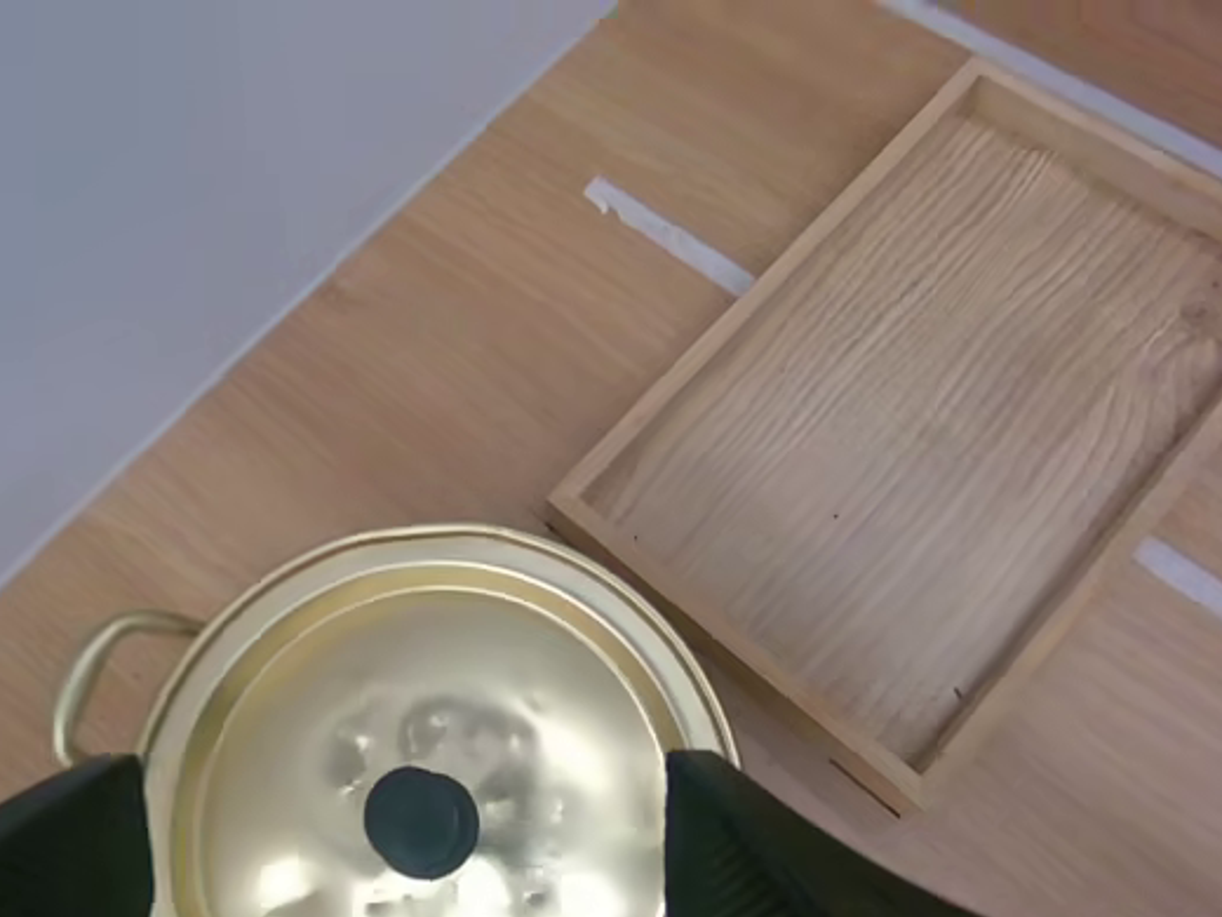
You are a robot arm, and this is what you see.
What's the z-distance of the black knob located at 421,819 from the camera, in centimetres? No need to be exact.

The black knob located at 421,819 lies at roughly 22 centimetres from the camera.

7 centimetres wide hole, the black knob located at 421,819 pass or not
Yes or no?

yes

